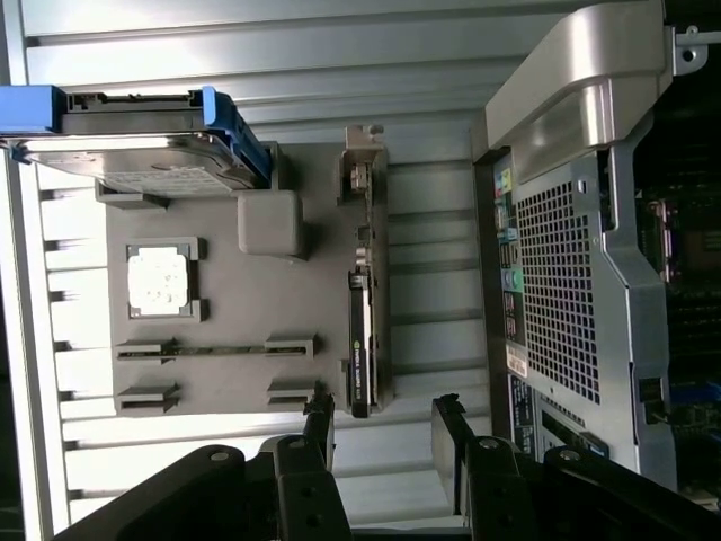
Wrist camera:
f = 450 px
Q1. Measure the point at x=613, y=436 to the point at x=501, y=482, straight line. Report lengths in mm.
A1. I'd say 151 mm.

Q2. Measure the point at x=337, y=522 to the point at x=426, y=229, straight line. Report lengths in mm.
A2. I'd say 294 mm.

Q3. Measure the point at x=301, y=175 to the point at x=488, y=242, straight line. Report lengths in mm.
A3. I'd say 152 mm.

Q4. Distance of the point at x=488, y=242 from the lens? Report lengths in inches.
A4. Its depth is about 13 in.

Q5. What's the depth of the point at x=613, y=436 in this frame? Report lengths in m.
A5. 0.20 m or so.

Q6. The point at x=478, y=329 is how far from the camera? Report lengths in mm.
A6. The depth is 351 mm.

